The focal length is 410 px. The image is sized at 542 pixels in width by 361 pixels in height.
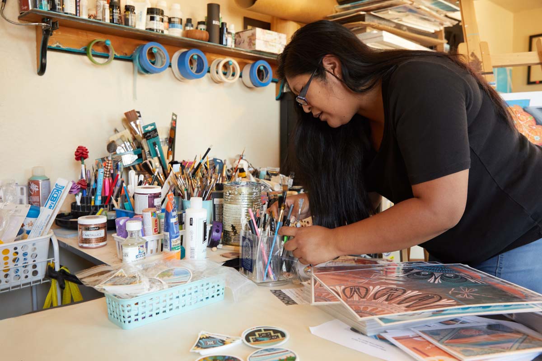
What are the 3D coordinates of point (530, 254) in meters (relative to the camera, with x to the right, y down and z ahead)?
(0.59, 0.17, 0.93)

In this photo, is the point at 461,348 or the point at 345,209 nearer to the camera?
the point at 461,348

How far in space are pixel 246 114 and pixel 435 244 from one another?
131cm

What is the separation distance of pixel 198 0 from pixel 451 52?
1215 mm

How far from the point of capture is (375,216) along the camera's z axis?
32.6 inches

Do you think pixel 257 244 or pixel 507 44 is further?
pixel 507 44

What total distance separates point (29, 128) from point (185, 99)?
2.09 ft

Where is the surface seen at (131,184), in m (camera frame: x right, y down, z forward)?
(-0.48, 0.01, 1.41)

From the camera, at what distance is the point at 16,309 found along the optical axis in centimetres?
138

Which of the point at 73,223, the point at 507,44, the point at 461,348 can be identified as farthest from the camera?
the point at 507,44

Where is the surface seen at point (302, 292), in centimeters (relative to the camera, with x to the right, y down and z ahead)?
(7, 25, 90)

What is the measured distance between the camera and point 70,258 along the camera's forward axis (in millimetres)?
1413

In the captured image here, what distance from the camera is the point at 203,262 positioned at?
36.3 inches

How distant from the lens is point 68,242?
1235mm

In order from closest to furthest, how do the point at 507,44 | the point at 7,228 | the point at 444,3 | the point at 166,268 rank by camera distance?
the point at 166,268
the point at 7,228
the point at 444,3
the point at 507,44

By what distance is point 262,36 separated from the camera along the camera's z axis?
188 centimetres

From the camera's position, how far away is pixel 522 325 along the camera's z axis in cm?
69

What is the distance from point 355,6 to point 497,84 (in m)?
1.94

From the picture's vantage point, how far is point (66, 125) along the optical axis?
1526mm

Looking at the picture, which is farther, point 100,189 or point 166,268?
point 100,189

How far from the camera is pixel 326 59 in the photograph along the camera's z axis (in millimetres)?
977

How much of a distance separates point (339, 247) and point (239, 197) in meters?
0.46

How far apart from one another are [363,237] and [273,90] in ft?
4.91
